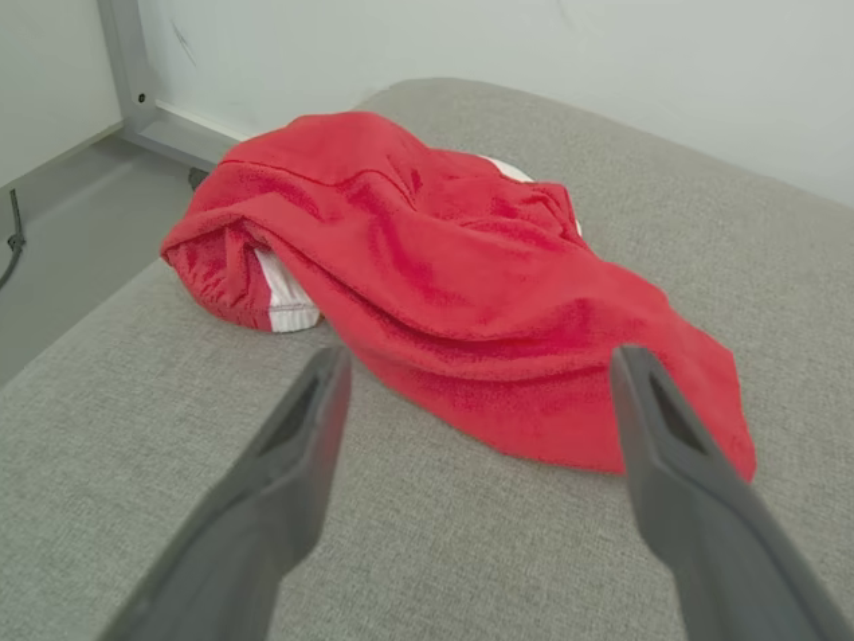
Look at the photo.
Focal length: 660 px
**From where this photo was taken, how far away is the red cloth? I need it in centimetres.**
26.6

